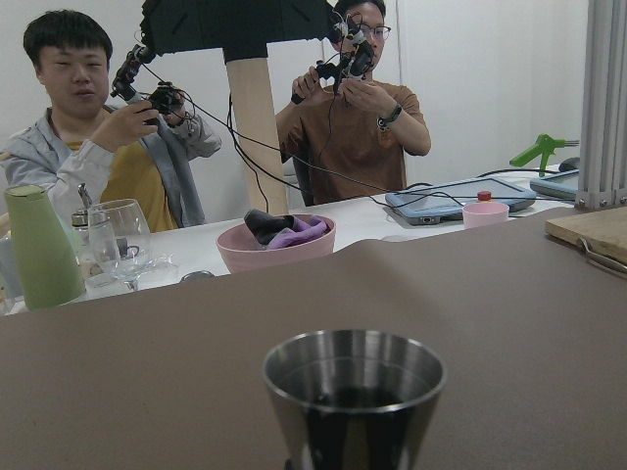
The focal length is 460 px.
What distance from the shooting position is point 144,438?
299 mm

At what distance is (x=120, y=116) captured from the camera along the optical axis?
1.064 m

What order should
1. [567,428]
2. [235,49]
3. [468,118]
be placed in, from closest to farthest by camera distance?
[567,428]
[235,49]
[468,118]

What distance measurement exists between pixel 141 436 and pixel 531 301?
338mm

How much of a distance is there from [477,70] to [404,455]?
108.46 inches

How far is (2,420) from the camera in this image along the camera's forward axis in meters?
0.334

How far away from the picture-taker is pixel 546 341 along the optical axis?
350 millimetres

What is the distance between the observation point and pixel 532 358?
13.02 inches

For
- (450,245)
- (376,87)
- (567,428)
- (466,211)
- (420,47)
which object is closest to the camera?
(567,428)

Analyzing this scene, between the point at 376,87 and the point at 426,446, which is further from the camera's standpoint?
the point at 376,87

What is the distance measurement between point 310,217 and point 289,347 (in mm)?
576

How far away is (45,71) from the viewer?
1.060 metres

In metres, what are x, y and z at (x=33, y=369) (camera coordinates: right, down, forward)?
(-0.246, 0.116, 0.399)

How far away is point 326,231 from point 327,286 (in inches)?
10.79

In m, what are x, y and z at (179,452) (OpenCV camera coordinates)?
(-0.083, 0.134, 0.282)

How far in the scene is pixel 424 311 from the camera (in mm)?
415

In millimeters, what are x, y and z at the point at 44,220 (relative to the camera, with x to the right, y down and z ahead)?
(-332, -21, 560)

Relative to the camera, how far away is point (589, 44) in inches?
22.15

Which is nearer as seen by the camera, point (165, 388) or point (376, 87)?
point (165, 388)

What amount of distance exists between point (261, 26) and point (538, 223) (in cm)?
75.9

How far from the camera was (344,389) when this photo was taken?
0.244 m

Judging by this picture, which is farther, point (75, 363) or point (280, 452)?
point (75, 363)

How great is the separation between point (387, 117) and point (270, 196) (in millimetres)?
418
